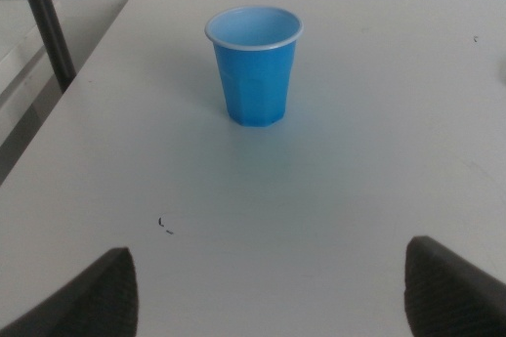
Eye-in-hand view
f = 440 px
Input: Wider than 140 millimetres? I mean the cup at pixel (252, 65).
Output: No
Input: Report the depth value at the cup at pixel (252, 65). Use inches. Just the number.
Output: 12.9
